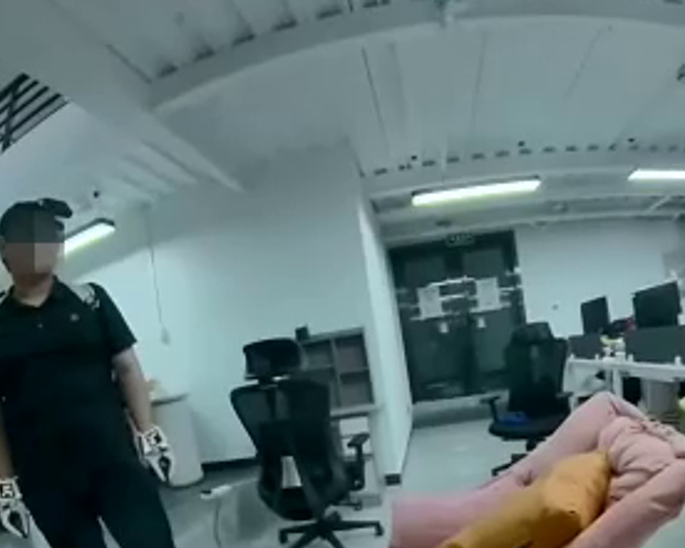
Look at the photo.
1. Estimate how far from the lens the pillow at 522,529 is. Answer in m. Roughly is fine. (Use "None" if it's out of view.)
0.4m
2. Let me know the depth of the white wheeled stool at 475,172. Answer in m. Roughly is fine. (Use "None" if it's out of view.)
None
